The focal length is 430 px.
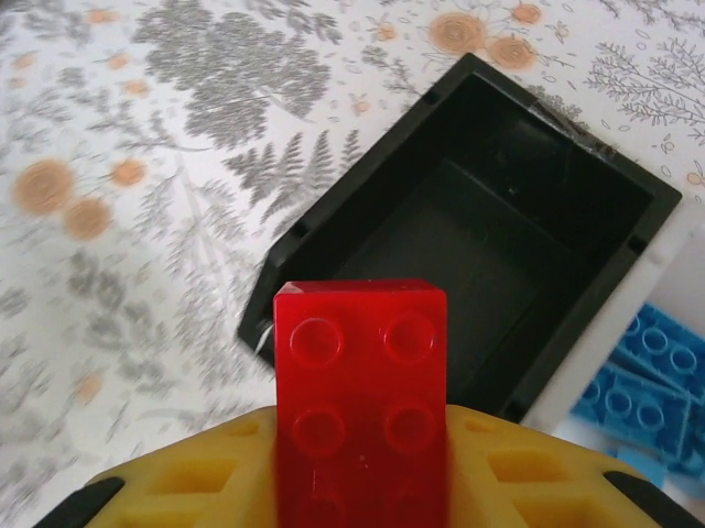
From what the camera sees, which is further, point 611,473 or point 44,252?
point 44,252

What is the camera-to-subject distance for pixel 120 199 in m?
0.277

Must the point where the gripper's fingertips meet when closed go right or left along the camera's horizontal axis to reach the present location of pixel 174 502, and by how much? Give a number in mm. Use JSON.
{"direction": "left", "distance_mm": 26}

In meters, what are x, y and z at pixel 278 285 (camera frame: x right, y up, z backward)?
(-0.034, -0.010, -0.189)

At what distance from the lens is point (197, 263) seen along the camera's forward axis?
0.263 meters

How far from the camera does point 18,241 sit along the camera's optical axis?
269 mm

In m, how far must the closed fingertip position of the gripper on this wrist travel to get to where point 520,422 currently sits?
0.093

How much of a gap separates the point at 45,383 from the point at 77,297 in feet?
0.168

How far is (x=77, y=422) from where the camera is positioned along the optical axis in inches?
9.33

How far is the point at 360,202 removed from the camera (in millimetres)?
203

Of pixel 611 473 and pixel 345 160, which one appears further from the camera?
pixel 345 160

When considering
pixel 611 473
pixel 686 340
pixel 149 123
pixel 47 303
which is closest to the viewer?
pixel 611 473

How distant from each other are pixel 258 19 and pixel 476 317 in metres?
0.267

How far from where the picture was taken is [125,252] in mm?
266

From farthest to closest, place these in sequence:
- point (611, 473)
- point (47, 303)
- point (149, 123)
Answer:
point (149, 123), point (47, 303), point (611, 473)

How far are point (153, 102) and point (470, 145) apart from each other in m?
0.219

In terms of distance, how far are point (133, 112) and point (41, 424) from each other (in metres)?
0.204

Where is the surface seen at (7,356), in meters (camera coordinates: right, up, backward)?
(-0.204, -0.055, -0.248)

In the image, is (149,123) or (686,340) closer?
(686,340)

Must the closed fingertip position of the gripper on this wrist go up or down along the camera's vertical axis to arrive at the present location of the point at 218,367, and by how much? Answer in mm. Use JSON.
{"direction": "down", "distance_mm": 24}

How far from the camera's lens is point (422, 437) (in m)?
0.079

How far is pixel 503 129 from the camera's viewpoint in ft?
0.718

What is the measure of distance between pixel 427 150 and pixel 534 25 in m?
0.169

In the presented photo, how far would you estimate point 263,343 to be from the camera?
20.7 cm

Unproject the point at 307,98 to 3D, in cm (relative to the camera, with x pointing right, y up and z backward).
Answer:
(-3.3, 11.5, -29.7)

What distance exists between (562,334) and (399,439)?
118 mm

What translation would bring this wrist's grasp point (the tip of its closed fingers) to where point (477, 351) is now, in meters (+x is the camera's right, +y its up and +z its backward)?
(0.068, -0.014, -0.149)
